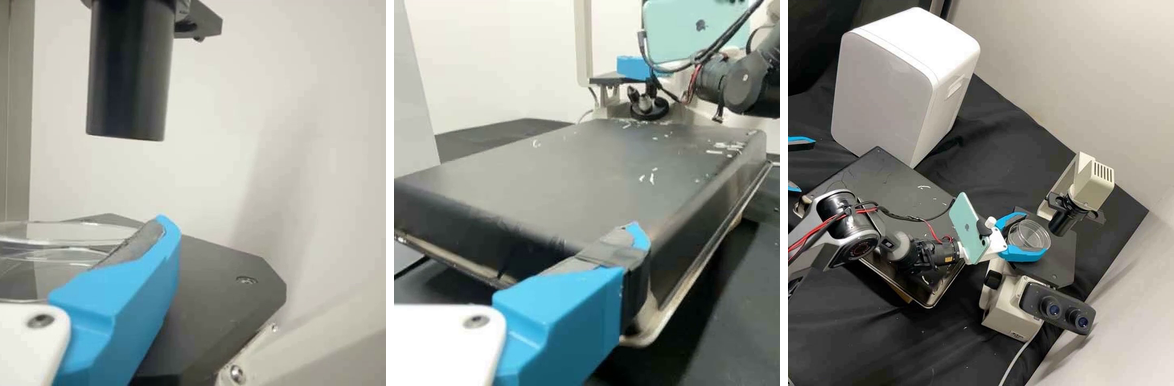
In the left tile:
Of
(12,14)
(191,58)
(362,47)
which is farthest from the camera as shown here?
(191,58)

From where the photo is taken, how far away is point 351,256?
13.69 inches

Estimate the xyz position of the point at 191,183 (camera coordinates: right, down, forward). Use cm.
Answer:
(-0.2, -1.1, 41.3)

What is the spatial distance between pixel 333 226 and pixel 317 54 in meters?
0.16

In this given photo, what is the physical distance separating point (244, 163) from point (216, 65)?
110mm

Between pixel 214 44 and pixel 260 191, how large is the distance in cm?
16.5

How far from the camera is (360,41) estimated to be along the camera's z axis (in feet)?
1.05

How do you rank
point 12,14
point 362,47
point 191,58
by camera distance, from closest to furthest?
1. point 12,14
2. point 362,47
3. point 191,58

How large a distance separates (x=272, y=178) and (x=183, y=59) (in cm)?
16.6

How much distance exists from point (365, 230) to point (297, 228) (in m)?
0.06

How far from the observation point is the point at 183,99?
40.3 centimetres

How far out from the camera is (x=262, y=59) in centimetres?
35.9

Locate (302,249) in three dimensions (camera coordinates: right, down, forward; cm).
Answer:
(11.1, 5.8, 37.0)

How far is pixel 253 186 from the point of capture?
38.5 centimetres

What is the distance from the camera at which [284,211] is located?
0.38 metres

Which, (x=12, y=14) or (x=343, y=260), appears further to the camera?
(x=343, y=260)

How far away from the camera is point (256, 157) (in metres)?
0.38

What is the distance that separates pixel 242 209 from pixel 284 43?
172 millimetres

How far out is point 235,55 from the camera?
14.56 inches

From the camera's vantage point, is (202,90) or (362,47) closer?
(362,47)

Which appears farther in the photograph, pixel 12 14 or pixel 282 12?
pixel 282 12

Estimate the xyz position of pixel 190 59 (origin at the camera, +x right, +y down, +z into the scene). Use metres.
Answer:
(-0.003, -0.149, 0.391)

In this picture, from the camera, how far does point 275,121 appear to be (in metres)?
0.36
